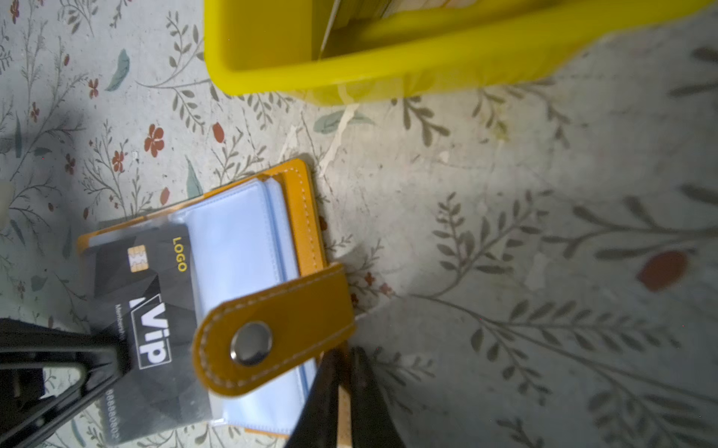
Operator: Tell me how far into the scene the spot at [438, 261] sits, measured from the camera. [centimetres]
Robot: The depth is 8.3 centimetres.
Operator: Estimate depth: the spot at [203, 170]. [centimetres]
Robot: The camera is 12.3 centimetres from the spot at [203, 170].
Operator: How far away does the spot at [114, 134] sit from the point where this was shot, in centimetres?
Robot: Estimated at 15.1 centimetres.
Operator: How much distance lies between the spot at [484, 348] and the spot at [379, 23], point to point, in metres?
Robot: About 0.106 metres apart.
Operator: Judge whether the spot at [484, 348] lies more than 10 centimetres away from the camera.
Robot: No
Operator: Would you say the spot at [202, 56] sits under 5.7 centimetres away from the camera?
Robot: No
